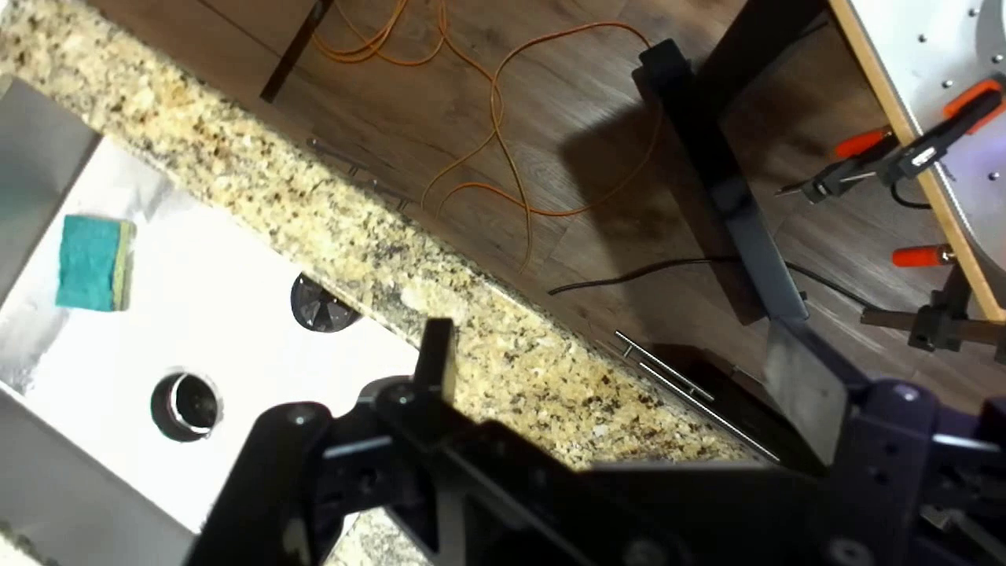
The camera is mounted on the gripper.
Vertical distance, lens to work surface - 500 millimetres.
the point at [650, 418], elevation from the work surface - 0 millimetres.
